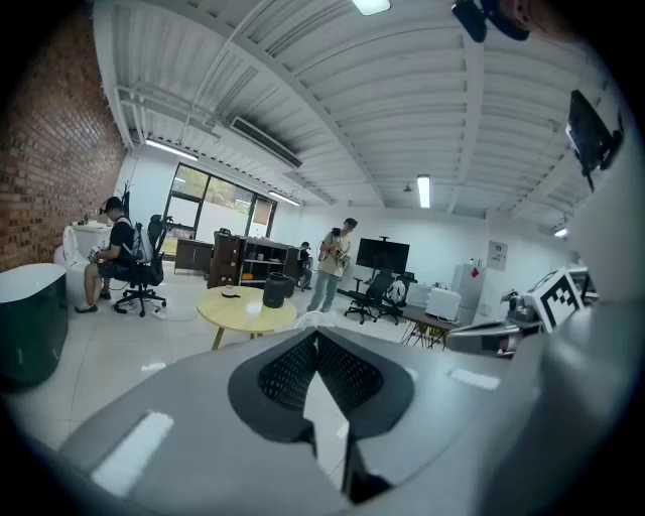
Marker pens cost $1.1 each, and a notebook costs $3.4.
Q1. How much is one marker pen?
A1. $1.1

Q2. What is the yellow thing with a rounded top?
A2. It is a low table.

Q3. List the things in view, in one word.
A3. Table, chairs, people, screen, windows, lights, cabinet, gripper

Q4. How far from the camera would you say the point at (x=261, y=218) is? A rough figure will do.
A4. The point at (x=261, y=218) sits about 17 ft away.

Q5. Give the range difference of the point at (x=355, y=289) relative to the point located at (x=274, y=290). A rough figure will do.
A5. The point at (x=355, y=289) sits 11 ft further back.

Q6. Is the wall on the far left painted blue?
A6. No, it's brick.

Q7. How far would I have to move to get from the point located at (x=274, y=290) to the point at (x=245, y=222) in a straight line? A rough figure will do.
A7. I get 16 ft.

